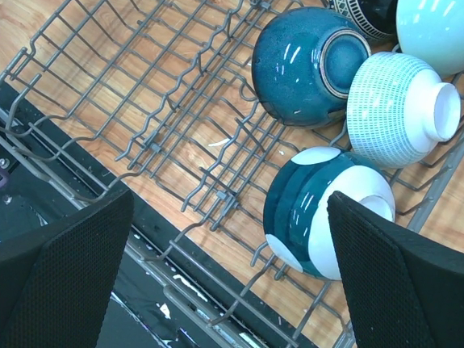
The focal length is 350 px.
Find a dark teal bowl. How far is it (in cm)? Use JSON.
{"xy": [311, 49], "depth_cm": 29.7}
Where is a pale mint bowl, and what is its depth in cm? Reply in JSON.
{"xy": [458, 9], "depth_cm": 29.6}
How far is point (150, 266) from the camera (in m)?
0.300
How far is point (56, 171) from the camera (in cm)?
44.7
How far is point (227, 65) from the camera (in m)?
0.444
